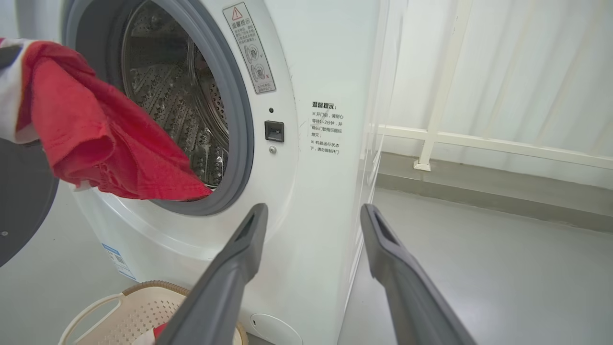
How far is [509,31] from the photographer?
2.769 feet

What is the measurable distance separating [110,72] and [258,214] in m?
0.479

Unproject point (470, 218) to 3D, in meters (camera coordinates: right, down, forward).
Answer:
(0.668, 0.105, 0.922)

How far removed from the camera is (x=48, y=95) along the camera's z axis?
0.185 meters

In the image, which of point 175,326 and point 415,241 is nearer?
point 175,326

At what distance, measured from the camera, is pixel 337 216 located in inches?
10.37

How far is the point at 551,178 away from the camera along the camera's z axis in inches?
41.23

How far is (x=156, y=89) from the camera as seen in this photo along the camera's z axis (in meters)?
0.603

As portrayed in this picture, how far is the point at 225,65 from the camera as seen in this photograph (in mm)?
247

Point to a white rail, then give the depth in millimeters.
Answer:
(479, 139), 1003 millimeters

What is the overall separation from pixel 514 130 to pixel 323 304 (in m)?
1.173

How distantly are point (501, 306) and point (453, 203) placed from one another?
500 millimetres

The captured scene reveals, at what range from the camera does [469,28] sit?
0.891 m

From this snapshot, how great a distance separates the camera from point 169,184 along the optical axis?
0.277 m

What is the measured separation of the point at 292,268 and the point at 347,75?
256 mm

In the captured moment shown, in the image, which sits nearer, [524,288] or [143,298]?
[143,298]

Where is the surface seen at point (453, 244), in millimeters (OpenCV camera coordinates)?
(515, 180, 795)

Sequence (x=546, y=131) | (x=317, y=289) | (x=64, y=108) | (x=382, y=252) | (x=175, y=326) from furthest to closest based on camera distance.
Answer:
1. (x=546, y=131)
2. (x=317, y=289)
3. (x=64, y=108)
4. (x=382, y=252)
5. (x=175, y=326)
